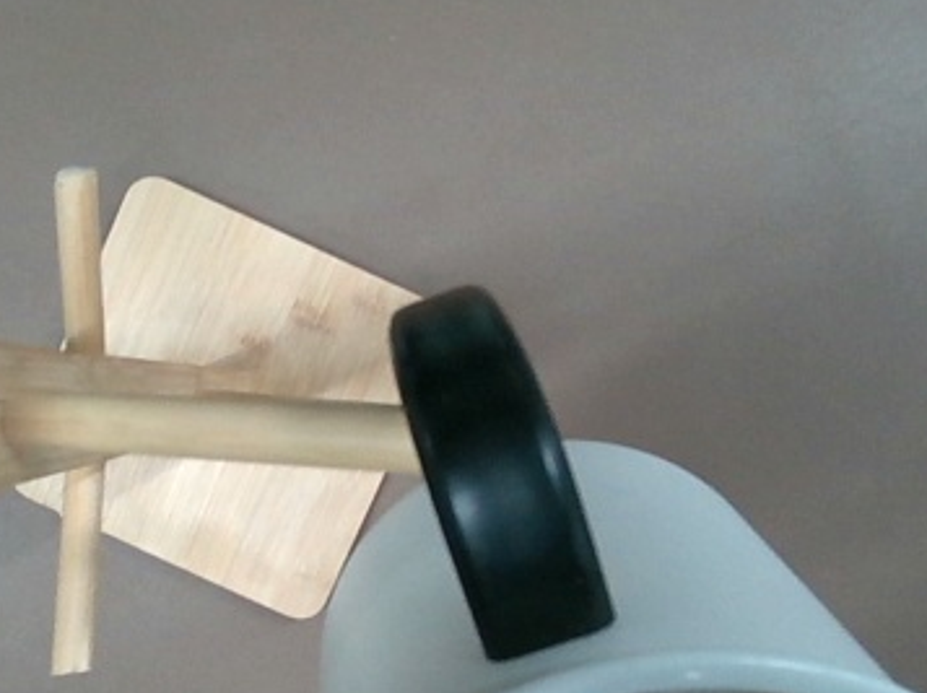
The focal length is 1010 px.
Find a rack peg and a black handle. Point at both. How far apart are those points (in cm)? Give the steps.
Rack peg: at (211, 426), depth ≈ 15.7 cm
Black handle: at (499, 473), depth ≈ 11.5 cm
Difference in the image plane ≈ 4.1 cm
Depth difference = 15.7 - 11.5 = 4.2 cm
Total distance = √(difference in the image plane² + depth difference²) = √(4.1² + 4.2²) = 5.9 cm
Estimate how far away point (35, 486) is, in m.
0.475
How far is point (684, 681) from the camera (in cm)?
11.2
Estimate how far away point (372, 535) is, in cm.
18.5
